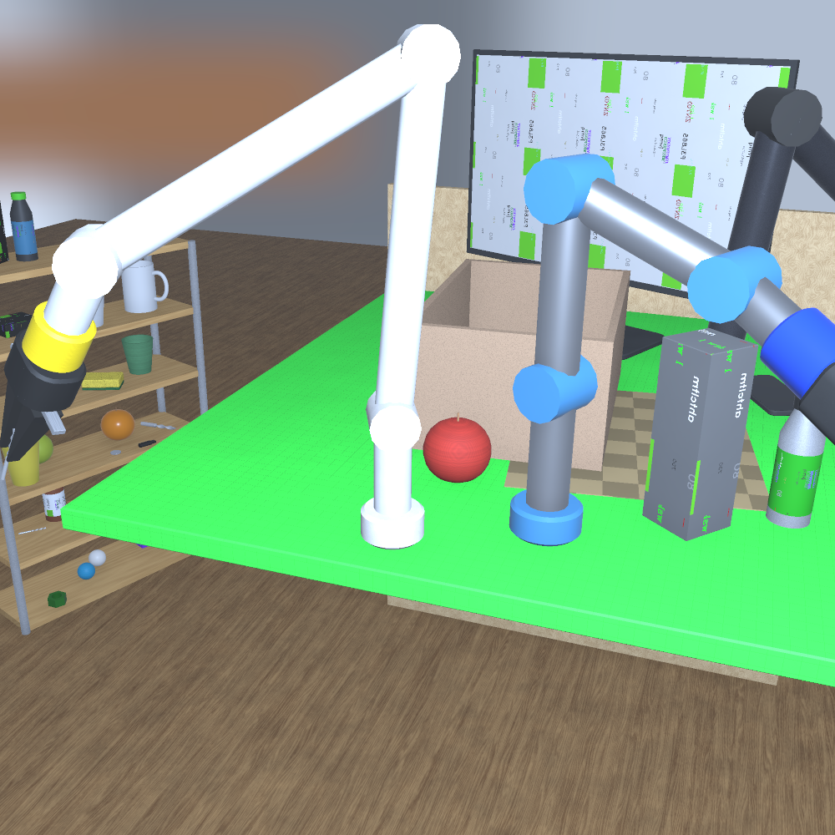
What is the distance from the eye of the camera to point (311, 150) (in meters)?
0.838

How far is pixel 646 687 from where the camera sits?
6.767 ft

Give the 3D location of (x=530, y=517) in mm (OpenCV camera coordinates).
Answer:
(121, 107, 1019)

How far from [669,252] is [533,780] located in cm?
125.0

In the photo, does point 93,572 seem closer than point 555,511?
No

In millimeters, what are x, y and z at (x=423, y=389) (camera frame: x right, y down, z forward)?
(8, -36, 1222)

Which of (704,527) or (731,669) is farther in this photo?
(731,669)

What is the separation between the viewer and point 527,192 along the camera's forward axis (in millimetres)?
915

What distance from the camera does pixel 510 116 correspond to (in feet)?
5.616

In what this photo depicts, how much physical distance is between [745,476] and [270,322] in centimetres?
358.1

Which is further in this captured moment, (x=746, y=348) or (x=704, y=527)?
(x=704, y=527)

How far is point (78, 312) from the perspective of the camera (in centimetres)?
82.4

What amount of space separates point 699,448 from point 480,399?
1.003ft

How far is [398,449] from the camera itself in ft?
3.199

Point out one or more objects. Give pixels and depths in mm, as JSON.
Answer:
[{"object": "phone", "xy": [772, 395], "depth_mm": 1440}, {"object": "bottle", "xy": [795, 472], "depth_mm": 1045}]

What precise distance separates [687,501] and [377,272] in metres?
4.613

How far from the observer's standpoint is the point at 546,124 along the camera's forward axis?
1665 millimetres

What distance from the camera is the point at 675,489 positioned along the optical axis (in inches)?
40.85
